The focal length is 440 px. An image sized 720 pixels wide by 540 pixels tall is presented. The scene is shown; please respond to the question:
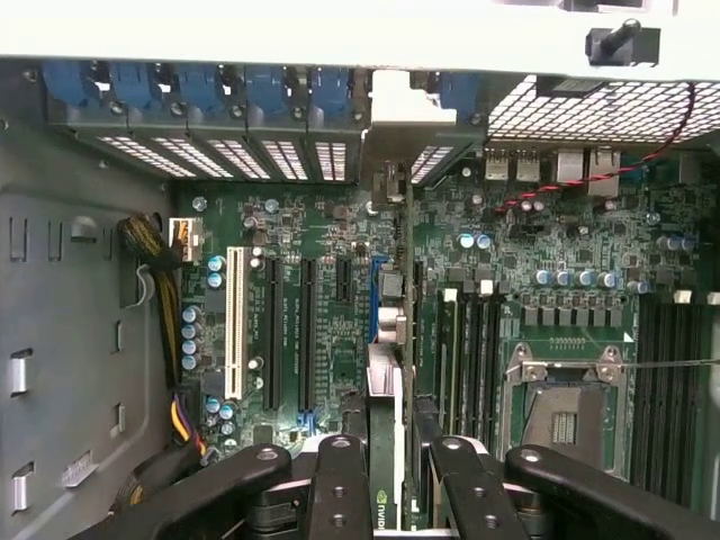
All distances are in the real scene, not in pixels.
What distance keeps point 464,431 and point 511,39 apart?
217mm

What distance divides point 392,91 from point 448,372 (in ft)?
0.611

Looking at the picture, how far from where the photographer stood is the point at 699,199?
0.876ft

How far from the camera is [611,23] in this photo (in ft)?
0.369

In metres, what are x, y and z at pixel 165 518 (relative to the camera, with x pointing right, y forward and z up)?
(-0.034, 0.077, -0.043)

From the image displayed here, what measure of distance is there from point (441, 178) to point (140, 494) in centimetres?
21.9

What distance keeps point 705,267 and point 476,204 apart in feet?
0.497

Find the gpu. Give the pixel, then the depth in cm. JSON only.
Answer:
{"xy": [385, 377], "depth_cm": 14.5}

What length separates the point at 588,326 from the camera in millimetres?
266

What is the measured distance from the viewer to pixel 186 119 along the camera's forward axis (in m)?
0.148

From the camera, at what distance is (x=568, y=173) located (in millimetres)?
234

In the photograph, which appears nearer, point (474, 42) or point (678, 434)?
point (474, 42)

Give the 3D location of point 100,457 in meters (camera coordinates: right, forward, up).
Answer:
(-0.112, 0.190, -0.079)

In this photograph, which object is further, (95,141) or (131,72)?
(95,141)

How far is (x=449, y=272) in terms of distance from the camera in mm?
259

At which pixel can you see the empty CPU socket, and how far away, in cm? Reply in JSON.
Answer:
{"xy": [563, 417], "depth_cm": 26.7}

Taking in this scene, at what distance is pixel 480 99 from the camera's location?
5.72 inches

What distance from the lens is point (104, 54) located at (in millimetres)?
107

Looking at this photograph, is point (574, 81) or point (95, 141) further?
point (95, 141)
